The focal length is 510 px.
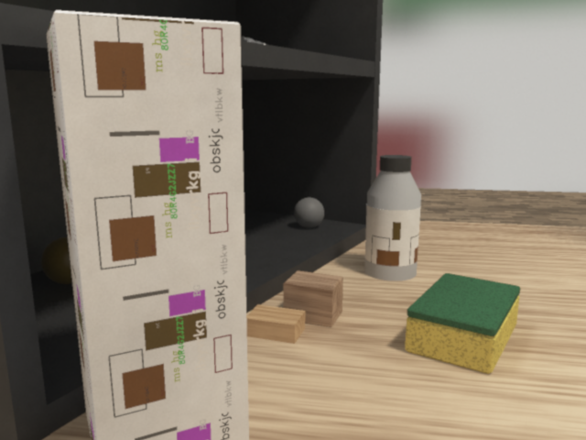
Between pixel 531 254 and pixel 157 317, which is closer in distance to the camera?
pixel 157 317

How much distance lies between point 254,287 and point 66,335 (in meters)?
0.150

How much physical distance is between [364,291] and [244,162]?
31.6 centimetres

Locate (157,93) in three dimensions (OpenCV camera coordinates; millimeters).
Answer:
(-53, -49, 197)

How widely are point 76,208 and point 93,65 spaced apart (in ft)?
0.174

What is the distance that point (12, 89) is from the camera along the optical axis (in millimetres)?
427

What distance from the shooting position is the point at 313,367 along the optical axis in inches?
13.23

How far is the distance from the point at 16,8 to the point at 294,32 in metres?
0.452

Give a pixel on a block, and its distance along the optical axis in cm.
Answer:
(315, 296), 39.2 cm

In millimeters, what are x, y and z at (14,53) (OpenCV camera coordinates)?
(-149, -89, 271)

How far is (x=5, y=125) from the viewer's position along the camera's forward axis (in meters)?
0.228

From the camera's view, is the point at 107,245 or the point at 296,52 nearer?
the point at 107,245

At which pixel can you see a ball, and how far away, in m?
(309, 213), 0.605 m

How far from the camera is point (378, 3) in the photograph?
0.582m

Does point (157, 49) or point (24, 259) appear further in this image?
point (24, 259)

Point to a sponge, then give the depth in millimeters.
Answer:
[463, 322], 329 millimeters

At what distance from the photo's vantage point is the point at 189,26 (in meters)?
0.198

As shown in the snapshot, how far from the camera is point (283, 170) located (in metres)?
0.686

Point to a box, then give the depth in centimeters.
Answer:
(155, 238), 20.9 centimeters

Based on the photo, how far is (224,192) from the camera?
21.9cm

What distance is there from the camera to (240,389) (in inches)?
9.56
